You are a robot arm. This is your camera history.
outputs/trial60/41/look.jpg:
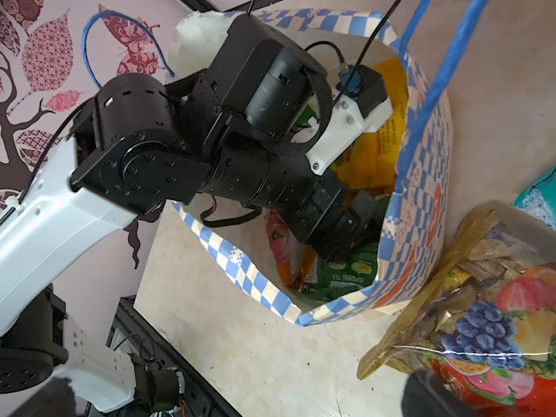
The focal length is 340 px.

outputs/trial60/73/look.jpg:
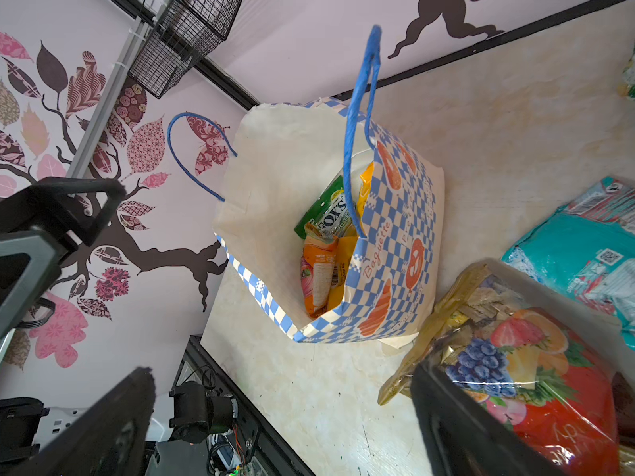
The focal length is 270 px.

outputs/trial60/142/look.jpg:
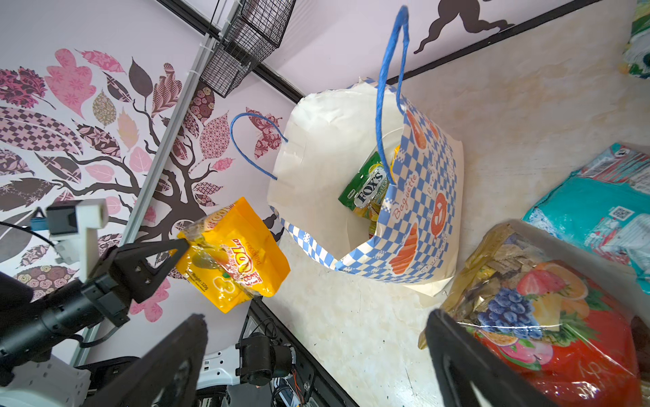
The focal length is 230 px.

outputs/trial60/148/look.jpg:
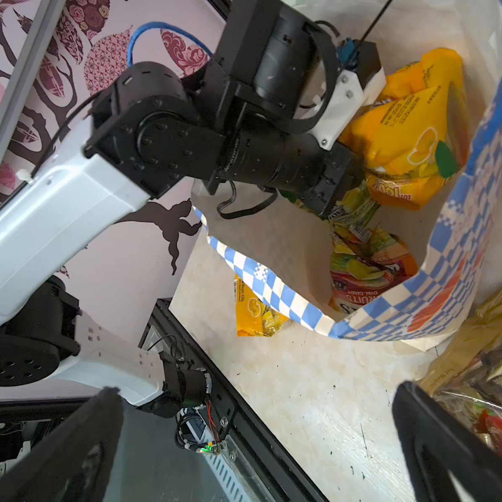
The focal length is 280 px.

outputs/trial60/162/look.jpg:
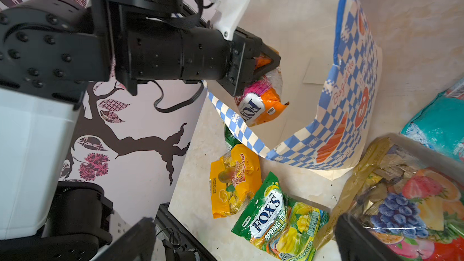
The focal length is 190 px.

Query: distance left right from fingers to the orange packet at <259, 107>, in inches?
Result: right 0.7in
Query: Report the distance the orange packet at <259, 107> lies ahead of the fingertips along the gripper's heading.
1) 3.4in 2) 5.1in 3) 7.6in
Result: 3)
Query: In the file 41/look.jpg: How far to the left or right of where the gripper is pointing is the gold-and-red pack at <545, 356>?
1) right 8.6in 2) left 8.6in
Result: 1)
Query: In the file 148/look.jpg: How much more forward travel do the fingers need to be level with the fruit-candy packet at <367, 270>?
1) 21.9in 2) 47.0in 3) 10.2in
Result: 3)
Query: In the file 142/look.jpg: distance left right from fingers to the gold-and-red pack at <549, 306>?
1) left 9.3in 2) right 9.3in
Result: 2)
